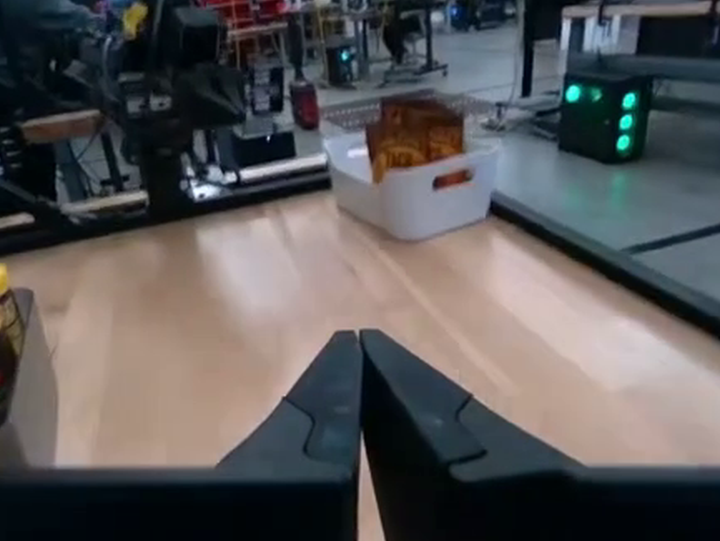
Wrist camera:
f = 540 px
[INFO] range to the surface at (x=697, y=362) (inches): 15
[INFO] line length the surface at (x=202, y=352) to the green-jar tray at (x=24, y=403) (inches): 7
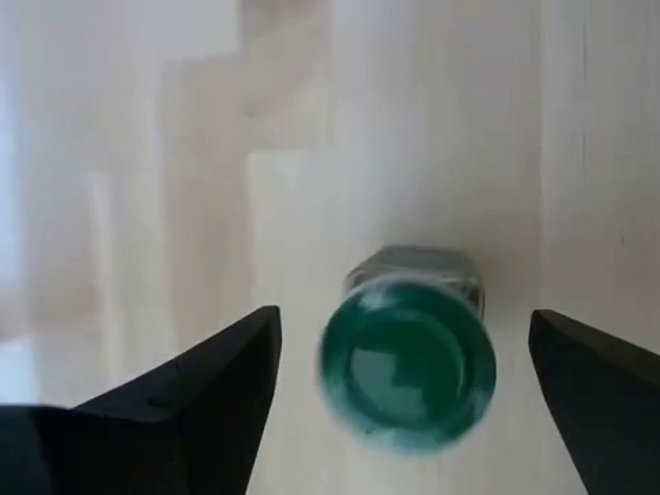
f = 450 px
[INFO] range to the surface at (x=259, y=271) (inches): 9
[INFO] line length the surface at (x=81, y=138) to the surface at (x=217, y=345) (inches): 8
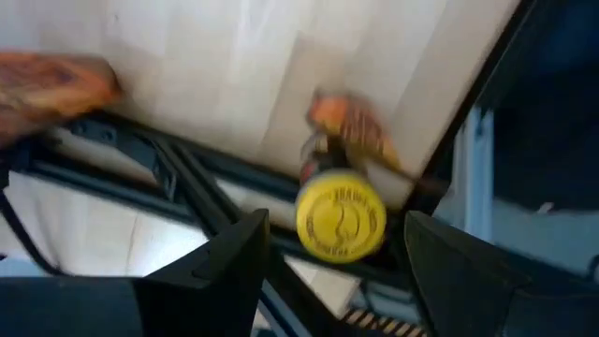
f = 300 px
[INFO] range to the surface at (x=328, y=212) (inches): 7
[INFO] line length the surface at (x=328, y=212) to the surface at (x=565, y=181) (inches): 10
